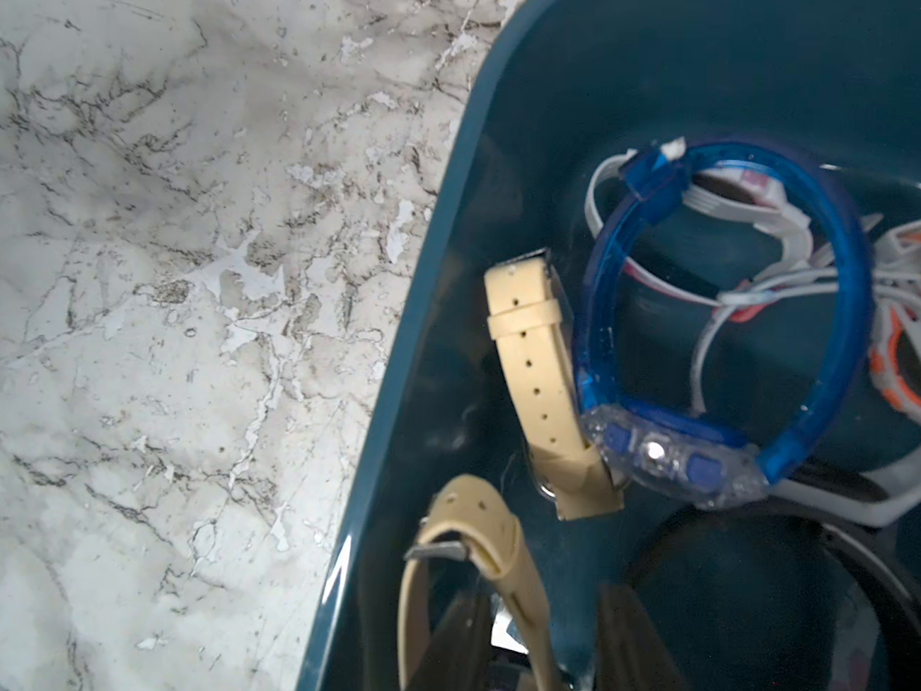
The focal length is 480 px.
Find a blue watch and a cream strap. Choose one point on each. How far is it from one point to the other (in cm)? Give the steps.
Blue watch: at (683, 456), depth ≈ 9.7 cm
Cream strap: at (523, 306), depth ≈ 11.1 cm
Gap across the image ≈ 4.4 cm
Depth gap = 11.1 - 9.7 = 1.4 cm
Distance = √(gap across the image² + depth gap²) = √(4.4² + 1.4²) = 4.6 cm
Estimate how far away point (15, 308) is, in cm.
21.1
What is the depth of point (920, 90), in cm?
12.1
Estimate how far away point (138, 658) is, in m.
0.175
